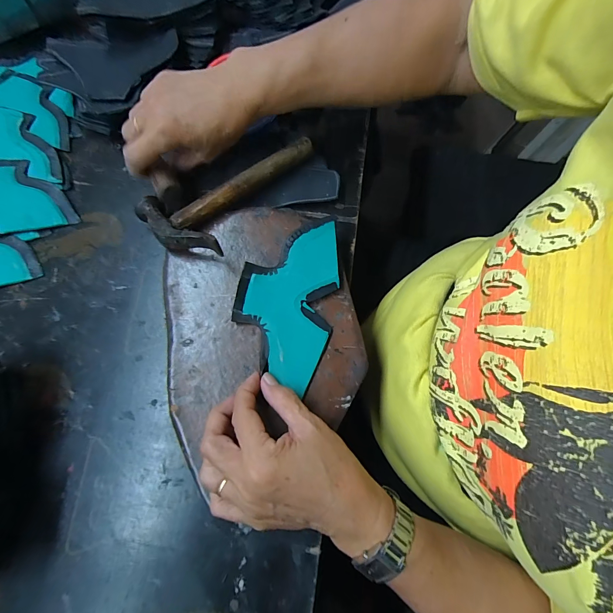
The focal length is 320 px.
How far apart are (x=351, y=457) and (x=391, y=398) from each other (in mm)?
95

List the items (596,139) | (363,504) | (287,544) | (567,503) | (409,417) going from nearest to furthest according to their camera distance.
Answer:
(567,503) → (596,139) → (363,504) → (287,544) → (409,417)

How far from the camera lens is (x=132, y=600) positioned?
25.8cm

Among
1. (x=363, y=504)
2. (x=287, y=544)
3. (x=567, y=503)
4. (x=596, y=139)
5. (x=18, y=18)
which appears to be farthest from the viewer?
(x=18, y=18)

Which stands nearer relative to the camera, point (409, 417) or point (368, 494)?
point (368, 494)

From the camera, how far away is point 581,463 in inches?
6.08

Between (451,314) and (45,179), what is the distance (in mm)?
447

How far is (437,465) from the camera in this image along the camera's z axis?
290mm

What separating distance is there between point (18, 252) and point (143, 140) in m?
0.187

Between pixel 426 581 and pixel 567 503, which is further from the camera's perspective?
pixel 426 581

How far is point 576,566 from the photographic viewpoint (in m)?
0.153

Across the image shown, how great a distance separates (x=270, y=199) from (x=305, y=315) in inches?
5.38

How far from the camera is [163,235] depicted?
11.82 inches

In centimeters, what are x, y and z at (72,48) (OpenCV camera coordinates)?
(-26.4, -29.1, 36.5)

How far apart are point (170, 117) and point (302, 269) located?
6.94 inches

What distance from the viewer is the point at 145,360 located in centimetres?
31.2

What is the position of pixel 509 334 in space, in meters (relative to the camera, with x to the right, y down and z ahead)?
(0.124, 0.017, 0.197)

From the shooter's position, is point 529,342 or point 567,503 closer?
point 567,503

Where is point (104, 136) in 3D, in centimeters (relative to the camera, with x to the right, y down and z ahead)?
(-23.7, -20.0, 38.1)

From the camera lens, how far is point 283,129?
37.4cm

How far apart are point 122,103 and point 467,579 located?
0.534m

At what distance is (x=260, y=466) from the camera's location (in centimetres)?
21.3

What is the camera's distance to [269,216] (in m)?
0.331
